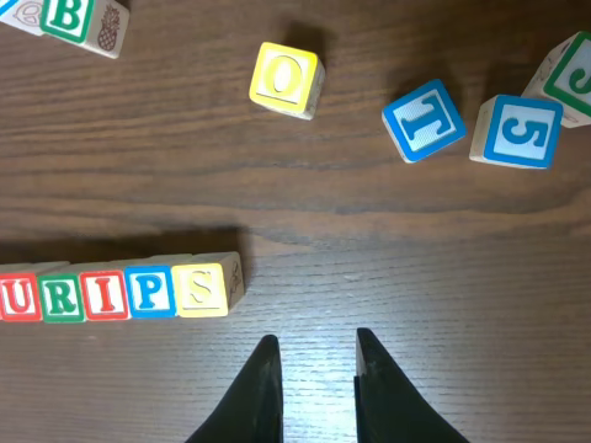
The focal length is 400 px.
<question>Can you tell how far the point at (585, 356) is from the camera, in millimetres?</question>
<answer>215 millimetres</answer>
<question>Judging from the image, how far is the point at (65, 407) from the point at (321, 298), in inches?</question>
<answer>8.2 inches</answer>
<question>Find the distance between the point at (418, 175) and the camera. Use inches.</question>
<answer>8.7 inches</answer>
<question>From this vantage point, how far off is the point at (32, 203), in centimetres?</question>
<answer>27.4 centimetres</answer>
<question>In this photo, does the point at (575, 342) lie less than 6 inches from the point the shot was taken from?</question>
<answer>no</answer>
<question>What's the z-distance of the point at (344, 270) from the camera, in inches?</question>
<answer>9.3 inches</answer>
